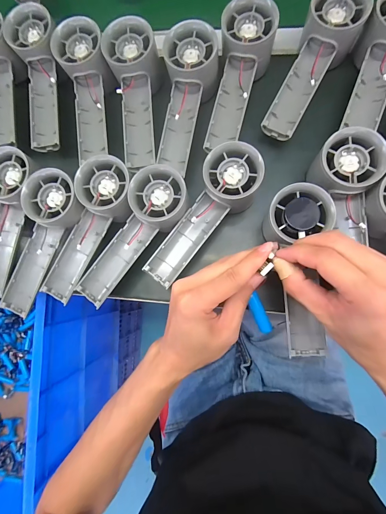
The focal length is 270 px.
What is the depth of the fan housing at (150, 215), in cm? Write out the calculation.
Edge pixels: (176, 170), (79, 294)
Actual span ≈ 16.8 cm
Apparent span = √((176 − 79)² + (294 − 170)²) = 157 px
Depth = focal length × actual span ÷ apparent span = 270 × 16.8 ÷ 157 = 28.9 cm
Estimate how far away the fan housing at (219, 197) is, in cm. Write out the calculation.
Edge pixels: (248, 144), (165, 289)
Actual span ≈ 16.8 cm
Apparent span = √((248 − 165)² + (289 − 144)²) = 167 px
Depth = focal length × actual span ÷ apparent span = 270 × 16.8 ÷ 167 = 27.2 cm
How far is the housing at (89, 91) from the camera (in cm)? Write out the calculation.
Edge pixels: (71, 16), (104, 154)
Actual span ≈ 16.3 cm
Apparent span = √((104 − 71)² + (154 − 16)²) = 142 px
Depth = focal length × actual span ÷ apparent span = 270 × 16.3 ÷ 142 = 31.0 cm
